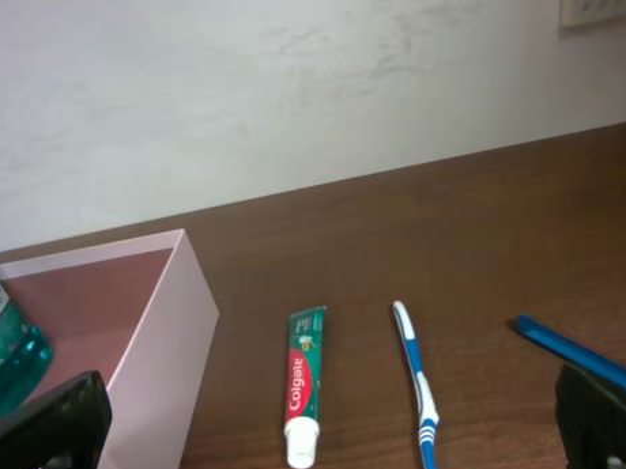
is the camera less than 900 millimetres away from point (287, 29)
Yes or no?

yes

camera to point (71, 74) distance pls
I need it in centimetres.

55.1 centimetres

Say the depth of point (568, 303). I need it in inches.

13.0 inches

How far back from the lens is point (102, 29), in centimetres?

52.8 centimetres

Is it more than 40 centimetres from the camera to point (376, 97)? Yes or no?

yes

